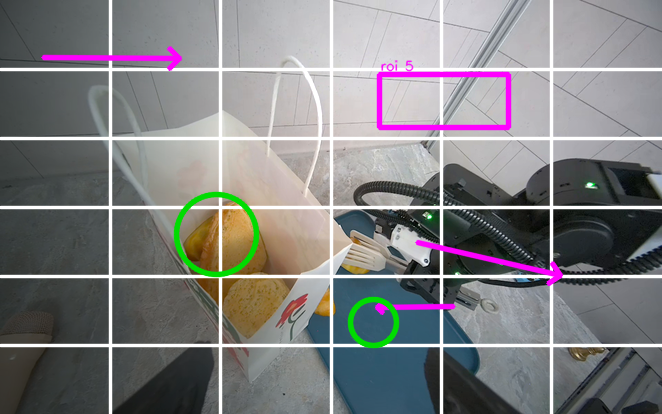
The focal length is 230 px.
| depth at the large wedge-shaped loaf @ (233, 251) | 32.7 cm |
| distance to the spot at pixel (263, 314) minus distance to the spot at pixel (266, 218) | -4.3 cm |
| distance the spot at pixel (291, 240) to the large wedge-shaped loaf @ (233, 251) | 9.7 cm |
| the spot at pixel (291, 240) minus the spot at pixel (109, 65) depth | -10.7 cm |
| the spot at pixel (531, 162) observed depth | 63.8 cm |
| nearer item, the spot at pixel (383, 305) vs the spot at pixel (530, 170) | the spot at pixel (383, 305) |
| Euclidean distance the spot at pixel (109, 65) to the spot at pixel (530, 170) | 99.2 cm |
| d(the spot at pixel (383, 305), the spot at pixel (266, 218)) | 28.8 cm |
